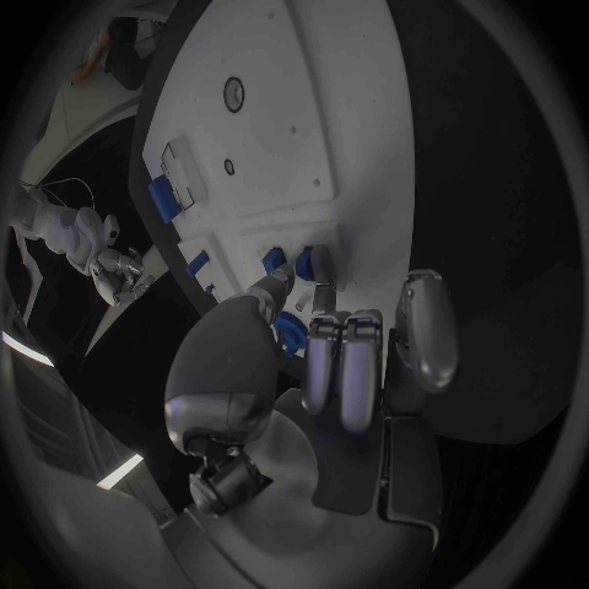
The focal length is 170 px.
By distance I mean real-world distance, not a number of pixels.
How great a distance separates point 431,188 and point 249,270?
0.686 feet

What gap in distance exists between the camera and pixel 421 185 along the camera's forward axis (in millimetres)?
76

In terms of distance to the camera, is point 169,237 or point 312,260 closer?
point 312,260

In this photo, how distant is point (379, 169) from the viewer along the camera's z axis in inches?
3.21

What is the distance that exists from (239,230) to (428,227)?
0.595 ft

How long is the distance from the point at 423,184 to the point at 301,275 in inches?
3.96

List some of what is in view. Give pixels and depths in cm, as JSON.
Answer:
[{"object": "peg", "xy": [303, 301], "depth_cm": 18.1}]

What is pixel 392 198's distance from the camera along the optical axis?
0.286ft

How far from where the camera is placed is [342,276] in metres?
0.134

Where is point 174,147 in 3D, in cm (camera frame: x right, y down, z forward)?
(-13.5, -13.0, 12.6)

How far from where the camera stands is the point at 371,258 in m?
0.119

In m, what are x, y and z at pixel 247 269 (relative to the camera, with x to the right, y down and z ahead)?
(-0.070, -0.029, 0.223)

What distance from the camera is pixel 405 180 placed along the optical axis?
7.7 cm

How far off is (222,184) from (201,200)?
6.8 centimetres

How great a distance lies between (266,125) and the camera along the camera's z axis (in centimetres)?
8.8

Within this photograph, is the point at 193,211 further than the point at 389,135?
Yes

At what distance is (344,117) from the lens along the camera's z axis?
7.3cm

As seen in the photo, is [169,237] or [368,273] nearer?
[368,273]
